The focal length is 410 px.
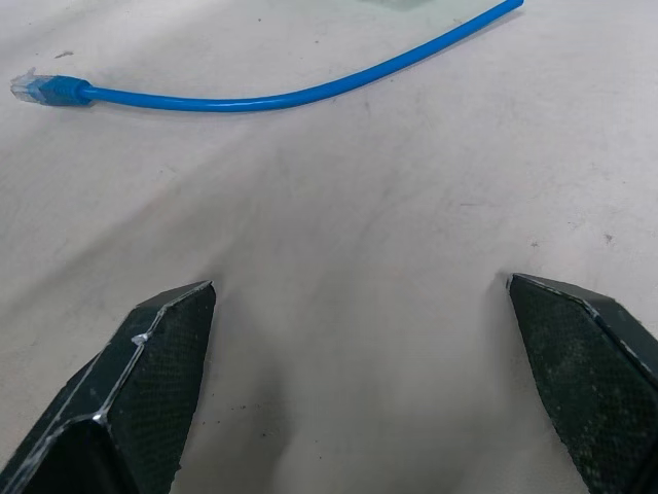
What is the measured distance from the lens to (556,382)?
0.08 meters

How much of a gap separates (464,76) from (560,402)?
4.42 inches

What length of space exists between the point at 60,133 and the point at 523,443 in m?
0.17

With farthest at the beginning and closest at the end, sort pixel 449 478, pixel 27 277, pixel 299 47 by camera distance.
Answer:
pixel 299 47 → pixel 27 277 → pixel 449 478

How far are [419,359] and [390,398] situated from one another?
0.037 ft

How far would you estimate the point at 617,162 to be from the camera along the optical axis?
11.9 centimetres

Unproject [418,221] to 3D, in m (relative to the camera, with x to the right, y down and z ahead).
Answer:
(0.026, -0.007, 0.113)

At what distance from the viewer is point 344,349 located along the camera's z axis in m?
0.10

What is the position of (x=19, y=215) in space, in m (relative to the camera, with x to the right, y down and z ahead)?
(-0.098, -0.010, 0.128)

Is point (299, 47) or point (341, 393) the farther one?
point (299, 47)

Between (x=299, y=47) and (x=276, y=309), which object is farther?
(x=299, y=47)

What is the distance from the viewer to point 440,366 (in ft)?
0.30

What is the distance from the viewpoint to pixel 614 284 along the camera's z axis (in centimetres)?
9.9

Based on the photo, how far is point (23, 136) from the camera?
14.9 cm

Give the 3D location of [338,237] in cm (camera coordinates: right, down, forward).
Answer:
(0.4, -0.3, 11.2)

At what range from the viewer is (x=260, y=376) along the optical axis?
0.307 feet

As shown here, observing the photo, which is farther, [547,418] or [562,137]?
[562,137]

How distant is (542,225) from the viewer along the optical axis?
4.33 inches

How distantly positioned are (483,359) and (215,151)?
0.10 m

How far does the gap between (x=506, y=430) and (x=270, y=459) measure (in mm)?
50

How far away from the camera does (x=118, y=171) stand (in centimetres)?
13.5

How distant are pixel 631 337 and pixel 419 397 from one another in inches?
1.65

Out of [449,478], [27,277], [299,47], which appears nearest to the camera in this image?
[449,478]
